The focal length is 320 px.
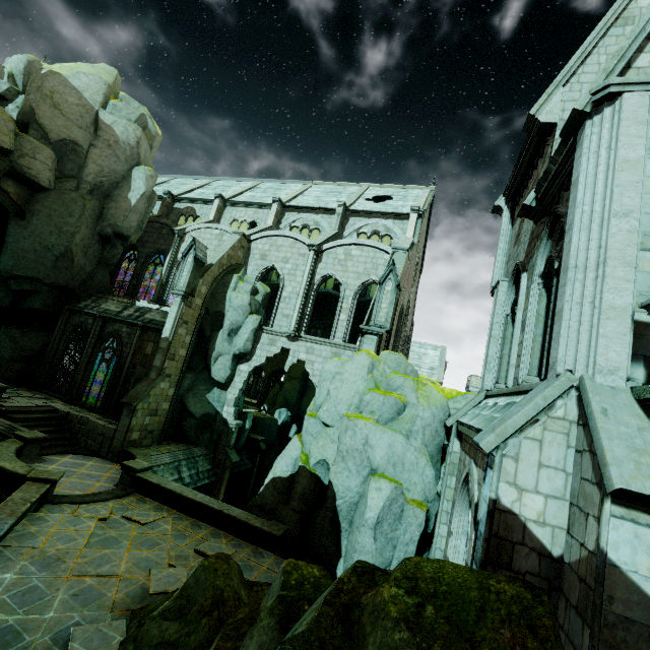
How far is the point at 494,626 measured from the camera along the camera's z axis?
135 inches

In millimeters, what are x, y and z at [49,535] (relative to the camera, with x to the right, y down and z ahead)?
(-8438, 6449, 9945)

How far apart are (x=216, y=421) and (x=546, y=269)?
19934 mm

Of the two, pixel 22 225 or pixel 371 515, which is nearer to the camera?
pixel 371 515

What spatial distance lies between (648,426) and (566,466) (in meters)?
1.20

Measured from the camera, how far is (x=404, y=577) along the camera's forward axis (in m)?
4.06

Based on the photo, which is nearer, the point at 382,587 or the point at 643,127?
the point at 382,587

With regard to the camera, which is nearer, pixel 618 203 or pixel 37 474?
pixel 618 203

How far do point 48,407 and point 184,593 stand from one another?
1734cm

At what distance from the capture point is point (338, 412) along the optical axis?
1393cm

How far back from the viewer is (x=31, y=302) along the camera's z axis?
2114cm

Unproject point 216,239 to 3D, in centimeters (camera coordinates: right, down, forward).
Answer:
(-844, -670, 2536)

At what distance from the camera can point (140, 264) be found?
26.9m

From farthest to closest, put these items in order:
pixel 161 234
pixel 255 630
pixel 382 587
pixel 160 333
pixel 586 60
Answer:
1. pixel 161 234
2. pixel 160 333
3. pixel 586 60
4. pixel 255 630
5. pixel 382 587

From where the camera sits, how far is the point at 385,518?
10.3 meters

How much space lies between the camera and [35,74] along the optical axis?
2208 centimetres

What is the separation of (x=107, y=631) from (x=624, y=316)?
462 inches

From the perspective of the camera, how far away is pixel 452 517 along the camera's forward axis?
32.4ft

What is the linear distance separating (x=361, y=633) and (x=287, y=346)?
59.8ft

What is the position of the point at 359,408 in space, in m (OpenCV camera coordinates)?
(1.42, 3.49, 13.52)

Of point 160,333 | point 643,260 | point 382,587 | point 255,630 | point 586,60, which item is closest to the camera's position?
point 382,587

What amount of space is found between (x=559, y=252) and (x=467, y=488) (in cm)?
661

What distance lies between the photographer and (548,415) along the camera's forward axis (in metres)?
5.14
